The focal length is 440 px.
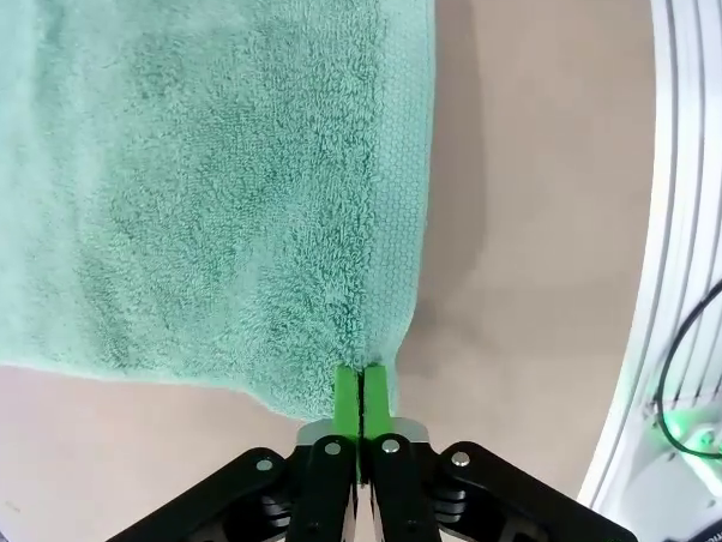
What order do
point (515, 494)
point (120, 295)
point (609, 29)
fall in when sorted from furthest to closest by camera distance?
point (120, 295), point (609, 29), point (515, 494)

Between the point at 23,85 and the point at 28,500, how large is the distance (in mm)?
361

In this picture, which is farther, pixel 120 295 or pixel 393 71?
pixel 120 295

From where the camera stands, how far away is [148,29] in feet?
0.464

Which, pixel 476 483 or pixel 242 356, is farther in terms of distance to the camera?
pixel 242 356

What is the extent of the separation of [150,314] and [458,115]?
0.507 feet

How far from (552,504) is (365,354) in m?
0.087

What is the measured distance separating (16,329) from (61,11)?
0.170 meters

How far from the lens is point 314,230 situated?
0.158 metres

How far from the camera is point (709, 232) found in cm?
28.4

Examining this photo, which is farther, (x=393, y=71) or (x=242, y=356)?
(x=242, y=356)

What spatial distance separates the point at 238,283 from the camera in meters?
0.171

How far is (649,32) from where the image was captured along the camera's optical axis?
129mm

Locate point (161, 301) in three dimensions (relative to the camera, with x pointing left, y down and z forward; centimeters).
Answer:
(8.8, 1.3, 17.8)

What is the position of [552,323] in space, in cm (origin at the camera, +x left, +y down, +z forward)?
(-8.3, 2.2, 17.5)

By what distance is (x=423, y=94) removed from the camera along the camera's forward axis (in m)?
0.141

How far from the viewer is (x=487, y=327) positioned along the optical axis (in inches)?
7.00

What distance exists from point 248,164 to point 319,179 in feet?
0.092

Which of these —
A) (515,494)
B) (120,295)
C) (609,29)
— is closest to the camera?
(515,494)

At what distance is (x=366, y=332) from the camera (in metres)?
0.155

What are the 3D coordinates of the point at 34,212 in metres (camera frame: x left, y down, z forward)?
(0.157, -0.029, 0.167)

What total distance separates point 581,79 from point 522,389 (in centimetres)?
13.6

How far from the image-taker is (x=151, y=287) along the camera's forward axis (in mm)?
176
